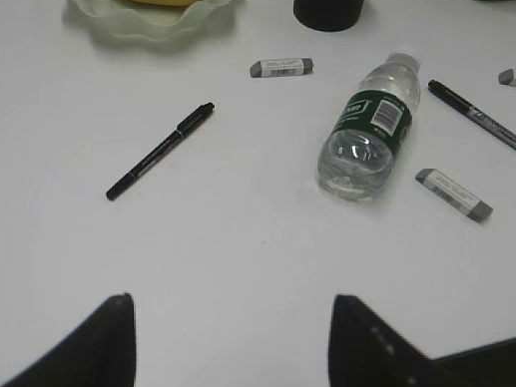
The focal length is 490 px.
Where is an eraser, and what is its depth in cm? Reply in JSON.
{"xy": [458, 196], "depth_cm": 41.9}
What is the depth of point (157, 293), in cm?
37.3
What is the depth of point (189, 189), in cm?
43.0
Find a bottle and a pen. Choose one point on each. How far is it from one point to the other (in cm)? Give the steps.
Bottle: at (361, 147), depth ≈ 39.3 cm
Pen: at (197, 117), depth ≈ 46.8 cm
Difference in the image plane ≈ 14.0 cm
Depth difference = 46.8 - 39.3 = 7.5 cm
Distance = √(difference in the image plane² + depth difference²) = √(14.0² + 7.5²) = 15.9 cm
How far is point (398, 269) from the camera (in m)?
0.389
